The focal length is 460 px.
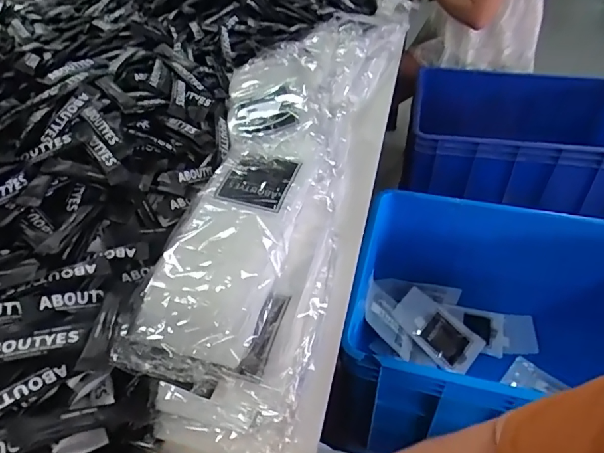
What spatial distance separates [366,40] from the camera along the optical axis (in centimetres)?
113.6

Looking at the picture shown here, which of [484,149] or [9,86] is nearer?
[9,86]

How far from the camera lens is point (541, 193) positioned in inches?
45.96

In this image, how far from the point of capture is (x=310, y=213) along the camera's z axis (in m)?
0.622

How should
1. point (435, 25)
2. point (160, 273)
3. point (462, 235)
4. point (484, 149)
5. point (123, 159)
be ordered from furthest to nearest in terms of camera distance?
1. point (435, 25)
2. point (484, 149)
3. point (462, 235)
4. point (123, 159)
5. point (160, 273)

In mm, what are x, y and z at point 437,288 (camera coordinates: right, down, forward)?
(312, 144, 1055)

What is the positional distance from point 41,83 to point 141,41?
233 mm

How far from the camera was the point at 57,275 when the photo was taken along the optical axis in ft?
1.525

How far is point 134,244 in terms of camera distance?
20.70 inches

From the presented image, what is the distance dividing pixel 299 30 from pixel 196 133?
0.454 metres

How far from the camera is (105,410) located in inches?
16.64

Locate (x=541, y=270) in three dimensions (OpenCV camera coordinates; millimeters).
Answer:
(516, 95, 981)

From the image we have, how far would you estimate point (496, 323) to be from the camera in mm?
1068

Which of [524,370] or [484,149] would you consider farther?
[484,149]

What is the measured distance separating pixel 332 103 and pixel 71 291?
555 millimetres

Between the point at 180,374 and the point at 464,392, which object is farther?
the point at 464,392

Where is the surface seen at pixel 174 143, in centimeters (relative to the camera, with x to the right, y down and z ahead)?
(-18.8, -12.2, 67.2)

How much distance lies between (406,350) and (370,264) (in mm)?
209

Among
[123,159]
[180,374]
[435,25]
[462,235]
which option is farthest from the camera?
[435,25]

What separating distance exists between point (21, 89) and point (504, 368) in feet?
3.413

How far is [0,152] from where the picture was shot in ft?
1.755

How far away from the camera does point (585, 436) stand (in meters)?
0.281

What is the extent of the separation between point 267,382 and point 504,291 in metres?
0.770
